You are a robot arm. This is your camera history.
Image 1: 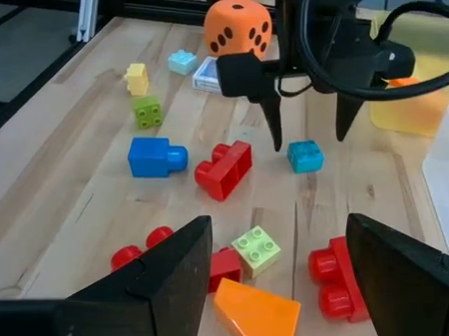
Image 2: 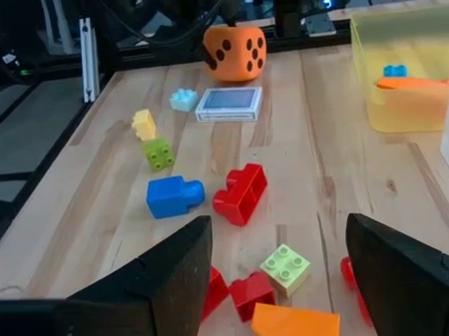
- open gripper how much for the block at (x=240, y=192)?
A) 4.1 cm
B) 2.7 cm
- A
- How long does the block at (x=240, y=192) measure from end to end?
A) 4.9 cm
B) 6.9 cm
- B
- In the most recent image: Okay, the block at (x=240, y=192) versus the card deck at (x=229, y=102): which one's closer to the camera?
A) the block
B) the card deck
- A
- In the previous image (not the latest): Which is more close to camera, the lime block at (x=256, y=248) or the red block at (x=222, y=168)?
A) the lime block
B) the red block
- A
